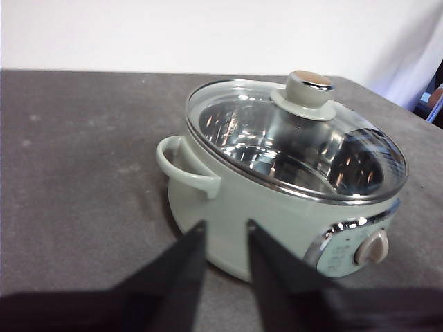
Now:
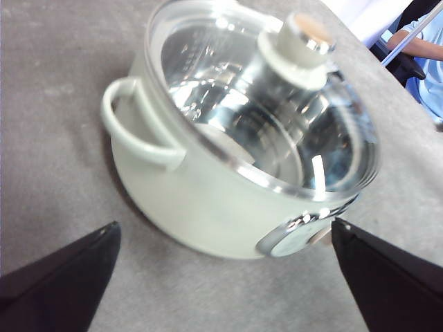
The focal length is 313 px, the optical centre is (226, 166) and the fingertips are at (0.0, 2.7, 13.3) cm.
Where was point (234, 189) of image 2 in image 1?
[266, 200]
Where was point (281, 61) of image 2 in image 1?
[293, 106]
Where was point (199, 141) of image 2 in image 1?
[232, 168]
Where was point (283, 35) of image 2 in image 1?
[289, 86]
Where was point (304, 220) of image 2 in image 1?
[338, 228]
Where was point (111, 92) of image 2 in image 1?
[162, 144]
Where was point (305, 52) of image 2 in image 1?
[309, 91]
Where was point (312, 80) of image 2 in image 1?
[323, 114]
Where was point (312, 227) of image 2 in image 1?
[349, 237]
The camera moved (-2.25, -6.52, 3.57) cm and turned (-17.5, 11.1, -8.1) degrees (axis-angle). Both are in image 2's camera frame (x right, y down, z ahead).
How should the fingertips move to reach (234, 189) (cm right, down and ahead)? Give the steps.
Same point in image 1: (266, 200)
Lens distortion: small
Corrected for the turn = (266, 200) rotated by (17.5, -11.1, 8.1) degrees = (207, 105)
Disparity in y = 105 - 189 = -84 px
Pixels from centre = 105 - 166 = -61 px
Depth = (focal length * move down - pixels from centre * move ahead) / disparity = (313 * (-6.52) - (-61) * 3.57) / (-84) = (-2040.76 - (-217.77)) / (-84) = -1822.99 / (-84) = 21.7 cm
Right of the camera = (x - centre x) * depth / focal length = (234 - 226) * 21.7 / 313 = 0.6 cm
Down from the camera = (y - centre y) * depth / focal length = (189 - 166) * 21.7 / 313 = 1.6 cm
Offset = (right, down, depth) - fingertips = (0.6, 1.6, 21.7) - (0.0, 2.7, 13.3) = (0.6, -1.1, 8.4) cm
Would closing now pinch that exact spot? no
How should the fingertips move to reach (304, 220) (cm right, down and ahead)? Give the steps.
Same point in image 1: (338, 228)
Lens distortion: small
Corrected for the turn = (338, 228) rotated by (17.5, -11.1, 8.1) degrees = (269, 141)
Disparity in y = 141 - 220 = -79 px
Pixels from centre = 141 - 166 = -25 px
Depth = (focal length * move down - pixels from centre * move ahead) / disparity = (313 * (-6.52) - (-25) * 3.57) / (-79) = (-2040.76 - (-89.25)) / (-79) = -1951.51 / (-79) = 24.7 cm
Right of the camera = (x - centre x) * depth / focal length = (304 - 226) * 24.7 / 313 = 6.2 cm
Down from the camera = (y - centre y) * depth / focal length = (220 - 166) * 24.7 / 313 = 4.3 cm
Offset = (right, down, depth) - fingertips = (6.2, 4.3, 24.7) - (0.0, 2.7, 13.3) = (6.2, 1.6, 11.4) cm
Would closing now pinch that exact spot? no
